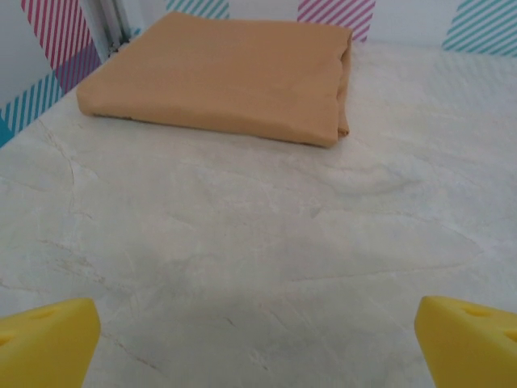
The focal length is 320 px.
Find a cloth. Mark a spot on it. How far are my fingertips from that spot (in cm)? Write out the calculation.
Where the fingertips would meet: pixel (256, 315), depth ≈ 9.3 cm
Cloth: pixel (270, 80), depth ≈ 27.7 cm
Forward = object depth - fingertip depth = 27.7 - 9.3 = 18.4 cm
Right of the fingertips ≈ 1.4 cm
Down from the fingertips ≈ -13.6 cm
Distance = √(forward² + right² + down²) = √(18.4² + 1.4² + (-13.6)²) = 22.9 cm
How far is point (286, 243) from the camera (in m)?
0.194
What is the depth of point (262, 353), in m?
0.152
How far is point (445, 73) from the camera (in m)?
0.335
